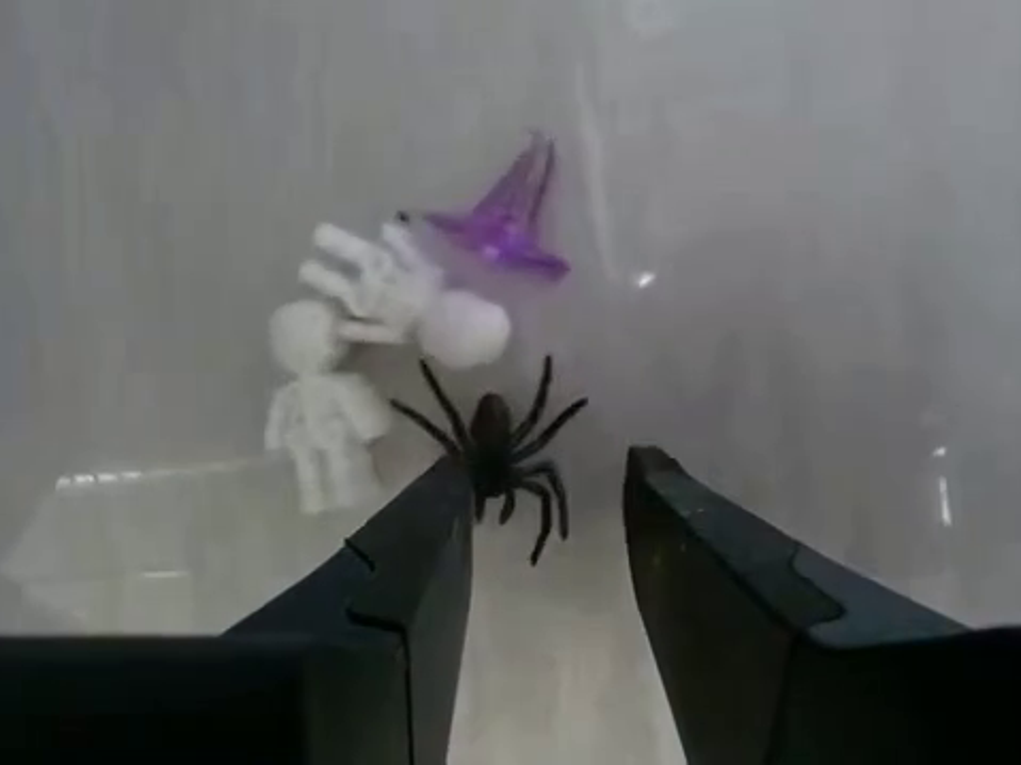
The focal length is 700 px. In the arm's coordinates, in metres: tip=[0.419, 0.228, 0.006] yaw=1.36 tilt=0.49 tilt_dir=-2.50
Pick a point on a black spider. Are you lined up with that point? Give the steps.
Black spider: at (499, 450)
Going straight down, the gripper lands at: (568, 499)
Error right in the picture ≈ -0.011 m
Error up in the picture ≈ 0.008 m
Picture right, in the arm's axes = (cos(yaw), sin(yaw)) = (cos(1.36), sin(1.36)) = (0.209, 0.978)
Picture up, in the arm's axes = (-sin(yaw), cos(yaw)) = (-0.978, 0.209)
Move = error right * picture right + error up * picture up = -0.011 * (0.209, 0.978) + 0.008 * (-0.978, 0.209) = (-0.010, -0.009) m
Target = tip + move = (0.419, 0.228) + (-0.010, -0.009) = (0.409, 0.219) m
Distance to move = sqrt((-0.010)^2 + (-0.009)^2) = 0.013 m
Lined up (within 0.02 m)? 0.013 < 0.02, so yes
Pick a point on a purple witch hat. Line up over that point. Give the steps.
Purple witch hat: at (504, 218)
Going straight down, the gripper lands at: (568, 499)
Error right in the picture ≈ -0.009 m
Error up in the picture ≈ 0.044 m
Picture right, in the arm's axes = (cos(yaw), sin(yaw)) = (cos(1.36), sin(1.36)) = (0.209, 0.978)
Picture up, in the arm's axes = (-sin(yaw), cos(yaw)) = (-0.978, 0.209)
Move = error right * picture right + error up * picture up = -0.009 * (0.209, 0.978) + 0.044 * (-0.978, 0.209) = (-0.045, 0.000) m
Target = tip + move = (0.419, 0.228) + (-0.045, 0.000) = (0.374, 0.228) m
Distance to move = sqrt((-0.045)^2 + 0.000^2) = 0.045 m
Lined up before moving (within 0.02 m)? 0.045 >= 0.02, so no
